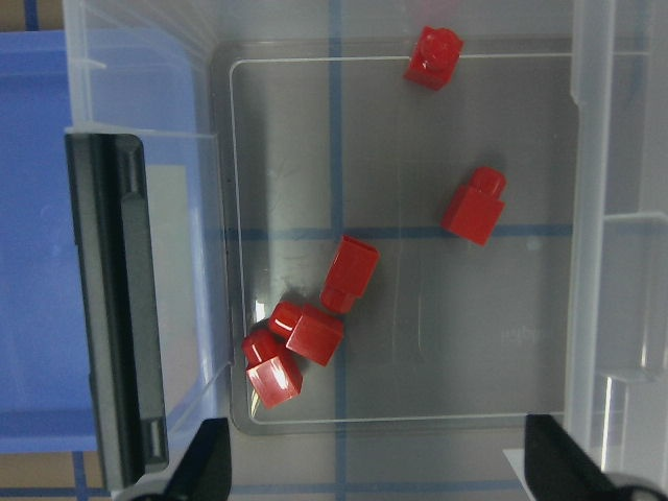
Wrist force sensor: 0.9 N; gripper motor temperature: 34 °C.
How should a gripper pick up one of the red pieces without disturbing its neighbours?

Grasp an isolated one by its sides.

Depth to the point at <538, 354>, please. [cm] Return JSON.

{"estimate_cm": 43.1}

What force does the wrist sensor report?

The wrist sensor reports a force of 0.9 N.

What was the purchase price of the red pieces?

The photo cannot show the price.

distance camera the blocks located at <315, 335>
[cm] Return JSON.

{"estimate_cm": 38.9}

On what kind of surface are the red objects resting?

The bottom of a clear plastic container.

